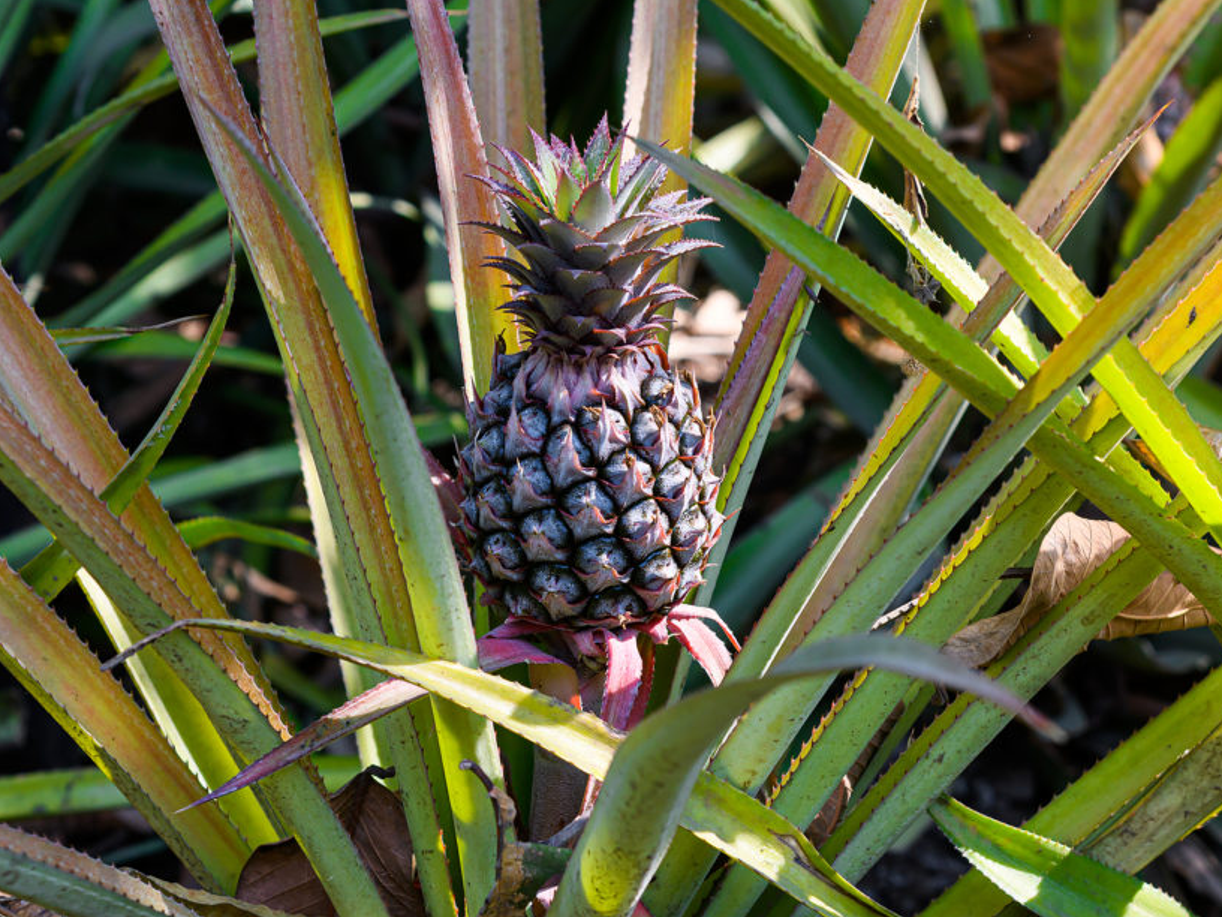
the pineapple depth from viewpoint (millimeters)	627
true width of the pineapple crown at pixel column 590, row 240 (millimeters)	96
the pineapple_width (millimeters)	96
